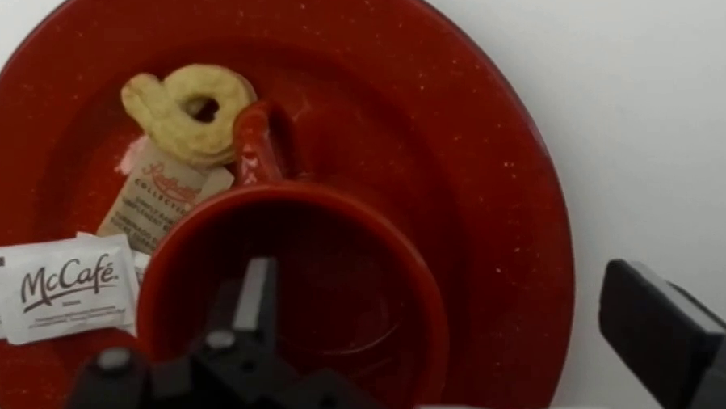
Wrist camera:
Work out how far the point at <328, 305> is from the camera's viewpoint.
0.253 meters.

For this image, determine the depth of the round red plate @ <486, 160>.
0.225 meters.

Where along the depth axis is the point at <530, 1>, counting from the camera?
0.228 meters.

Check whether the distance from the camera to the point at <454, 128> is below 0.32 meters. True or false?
True.

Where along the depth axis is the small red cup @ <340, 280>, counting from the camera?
0.251 meters.

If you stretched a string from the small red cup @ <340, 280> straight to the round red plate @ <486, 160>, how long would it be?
0.078 meters.

